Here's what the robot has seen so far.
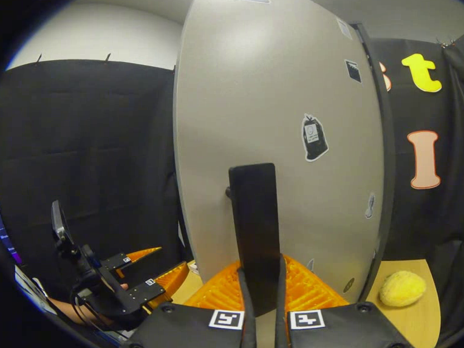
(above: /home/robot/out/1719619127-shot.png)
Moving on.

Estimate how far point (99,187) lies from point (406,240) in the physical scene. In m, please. 0.894 m
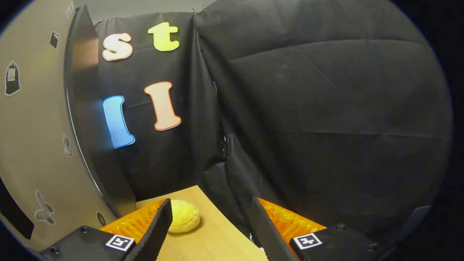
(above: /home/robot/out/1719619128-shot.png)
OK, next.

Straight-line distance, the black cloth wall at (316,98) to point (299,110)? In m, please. 0.034 m
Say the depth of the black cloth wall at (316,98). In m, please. 0.208 m
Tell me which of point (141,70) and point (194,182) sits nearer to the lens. point (141,70)
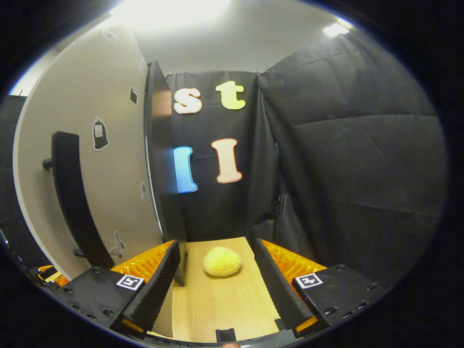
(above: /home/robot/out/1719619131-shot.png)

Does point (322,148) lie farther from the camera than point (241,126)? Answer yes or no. no
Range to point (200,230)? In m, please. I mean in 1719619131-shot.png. 0.377 m
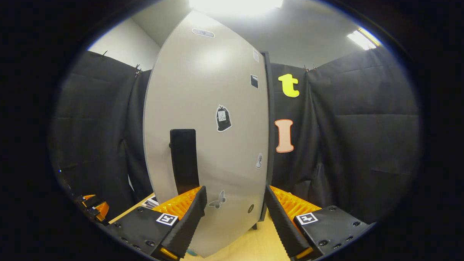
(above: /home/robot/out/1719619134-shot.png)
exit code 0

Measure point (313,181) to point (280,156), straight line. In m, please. 0.163 m
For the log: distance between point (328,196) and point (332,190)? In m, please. 0.023 m
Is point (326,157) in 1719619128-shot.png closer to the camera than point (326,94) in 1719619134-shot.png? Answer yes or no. yes
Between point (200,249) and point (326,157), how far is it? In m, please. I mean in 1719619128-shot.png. 0.226 m
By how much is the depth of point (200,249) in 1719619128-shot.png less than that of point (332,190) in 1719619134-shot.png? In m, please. 0.089 m
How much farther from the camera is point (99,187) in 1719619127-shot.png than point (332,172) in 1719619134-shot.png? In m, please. 0.334 m
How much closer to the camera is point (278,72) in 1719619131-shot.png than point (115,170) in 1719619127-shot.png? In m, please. 0.327 m
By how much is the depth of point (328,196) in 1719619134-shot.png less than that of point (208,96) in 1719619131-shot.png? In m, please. 0.137 m
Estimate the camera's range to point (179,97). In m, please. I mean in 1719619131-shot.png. 0.352 m
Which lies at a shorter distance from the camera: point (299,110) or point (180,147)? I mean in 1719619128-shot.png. point (299,110)
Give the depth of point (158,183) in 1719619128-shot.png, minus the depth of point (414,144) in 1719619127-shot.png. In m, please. 0.107 m
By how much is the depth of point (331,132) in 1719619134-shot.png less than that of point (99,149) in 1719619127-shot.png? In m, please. 0.293 m
